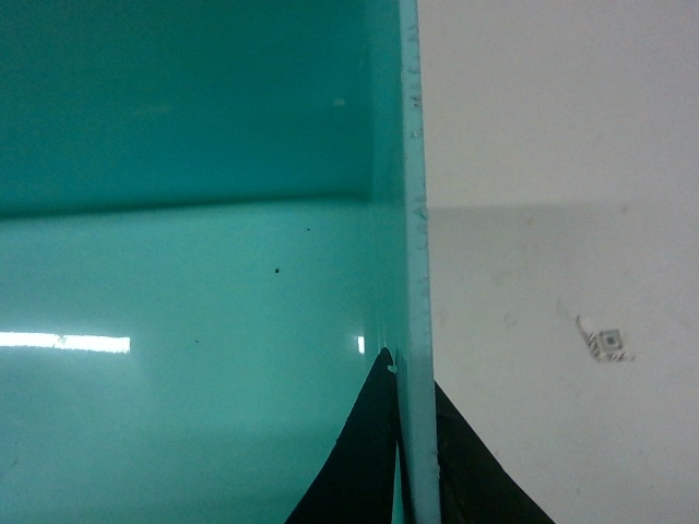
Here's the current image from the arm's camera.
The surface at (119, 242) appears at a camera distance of 182 millimetres.
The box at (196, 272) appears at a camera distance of 175 millimetres.
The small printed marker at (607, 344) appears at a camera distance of 173 millimetres.
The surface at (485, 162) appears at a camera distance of 196 millimetres.
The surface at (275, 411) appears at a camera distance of 162 millimetres.
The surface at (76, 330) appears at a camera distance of 174 millimetres.
